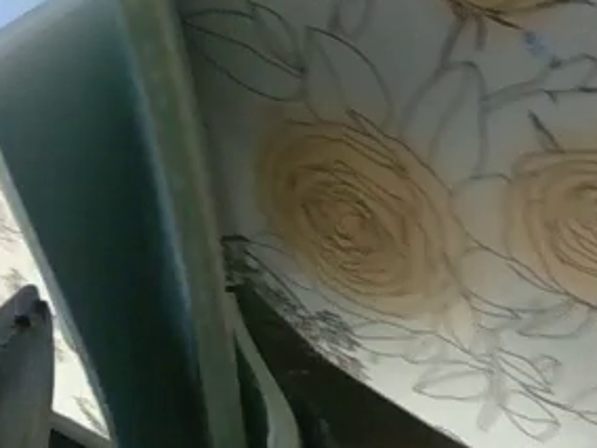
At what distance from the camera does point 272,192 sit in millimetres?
163

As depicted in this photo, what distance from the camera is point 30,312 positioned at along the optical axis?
12.9 centimetres

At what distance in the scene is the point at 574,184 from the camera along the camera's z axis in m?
0.125

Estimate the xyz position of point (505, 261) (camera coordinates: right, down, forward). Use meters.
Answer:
(0.029, 0.005, 0.140)

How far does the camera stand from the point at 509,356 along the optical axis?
0.151 metres

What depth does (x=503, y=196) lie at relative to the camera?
133 millimetres

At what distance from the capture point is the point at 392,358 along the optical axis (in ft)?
0.558

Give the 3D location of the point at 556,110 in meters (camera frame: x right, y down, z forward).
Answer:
(0.031, -0.014, 0.120)

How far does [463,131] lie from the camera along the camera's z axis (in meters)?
0.130

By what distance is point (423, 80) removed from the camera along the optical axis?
0.129m

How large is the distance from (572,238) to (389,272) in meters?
0.035

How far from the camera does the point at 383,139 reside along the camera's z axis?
0.140 metres

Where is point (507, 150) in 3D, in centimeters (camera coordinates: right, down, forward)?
(2.7, -1.0, 12.8)

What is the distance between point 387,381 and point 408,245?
36 millimetres

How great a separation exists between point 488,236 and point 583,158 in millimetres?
21
